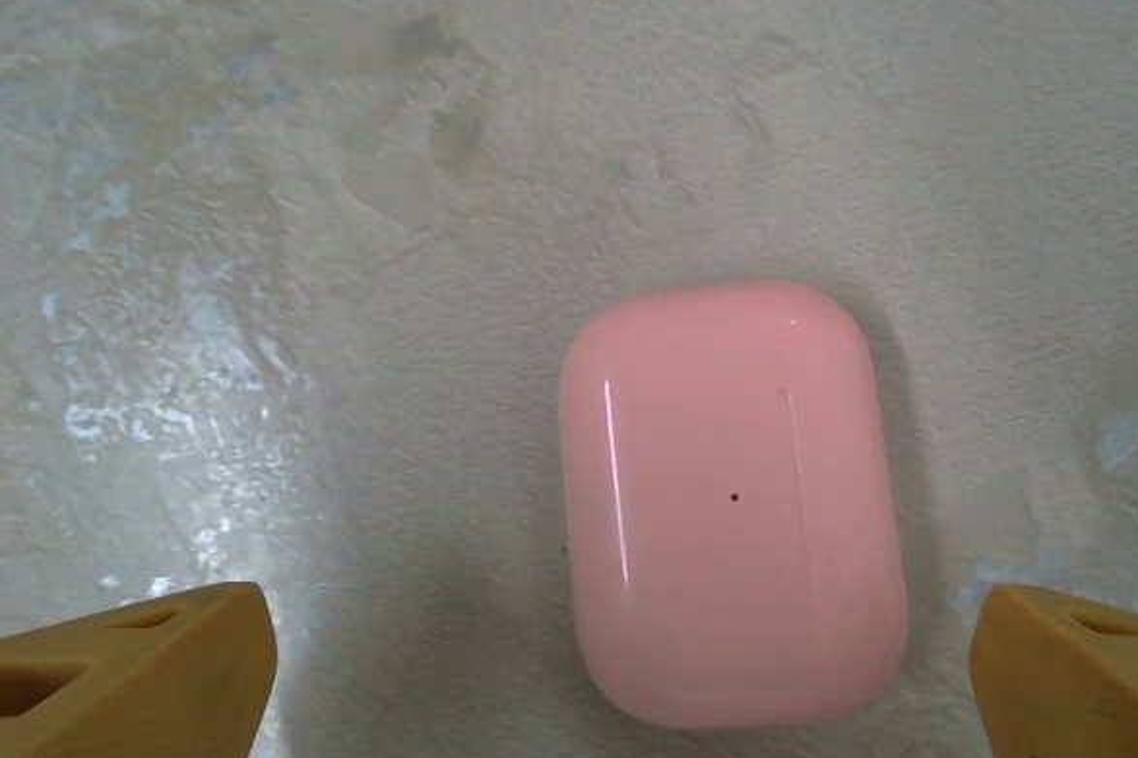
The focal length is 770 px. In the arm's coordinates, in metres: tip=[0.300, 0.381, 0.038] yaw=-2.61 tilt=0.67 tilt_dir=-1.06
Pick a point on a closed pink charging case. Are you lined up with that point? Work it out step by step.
Closed pink charging case: pixel (735, 505)
Where the gripper would land if lowered vertically: (621, 616)
Offset right in the image ~ 0.014 m
Offset up in the image ~ 0.015 m
Image right, in the arm's axes = (cos(yaw), sin(yaw)) = (cos(-2.61), sin(-2.61)) = (-0.862, -0.507)
Image up, in the arm's axes = (-sin(yaw), cos(yaw)) = (0.507, -0.862)
Move = offset right * image right + offset up * image up = 0.014 * (-0.862, -0.507) + 0.015 * (0.507, -0.862) = (-0.004, -0.020) m
New position = tip + move = (0.300, 0.381) + (-0.004, -0.020) = (0.296, 0.361) m
Length of the move = sqrt((-0.004)**2 + (-0.020)**2) = 0.02040 m
Lined up (within 0.02 m)? 0.02040 >= 0.02, so no
